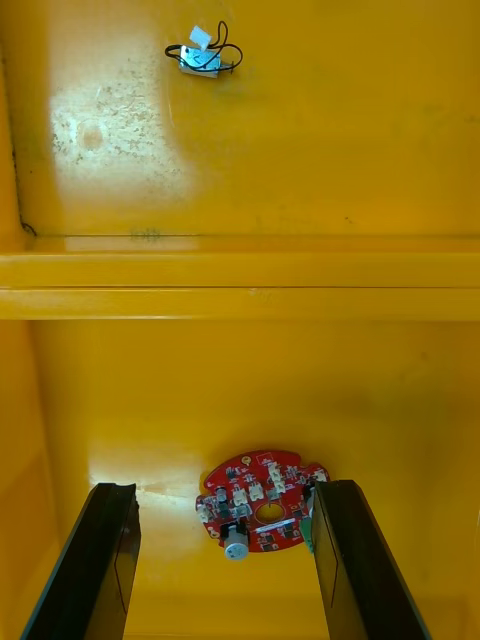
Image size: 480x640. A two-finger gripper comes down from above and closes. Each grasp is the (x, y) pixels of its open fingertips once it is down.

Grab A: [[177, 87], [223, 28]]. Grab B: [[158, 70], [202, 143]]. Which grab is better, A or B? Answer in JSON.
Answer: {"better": "A", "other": "misses"}

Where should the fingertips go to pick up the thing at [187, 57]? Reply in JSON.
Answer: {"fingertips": [[178, 91], [228, 31]]}

